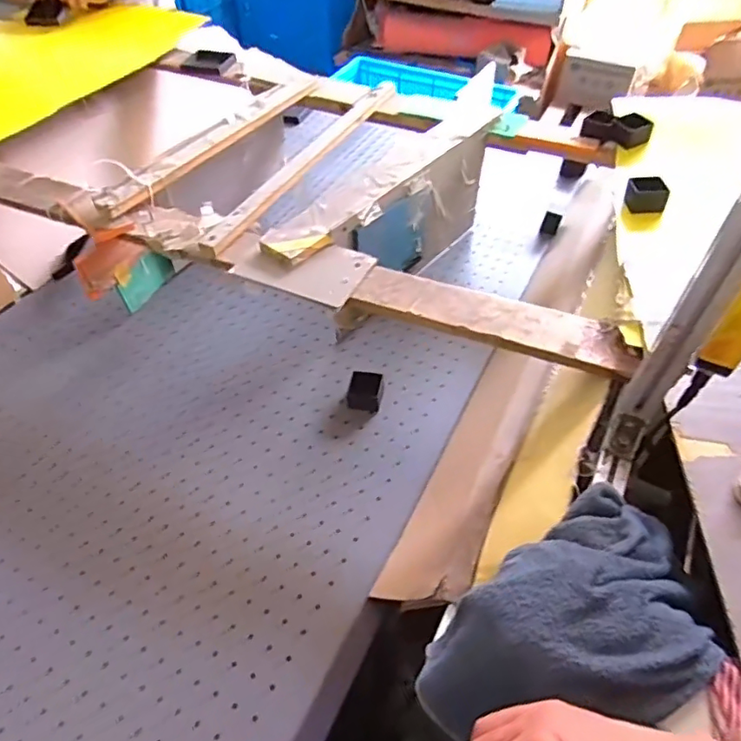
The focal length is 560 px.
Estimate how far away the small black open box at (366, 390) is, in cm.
84.6
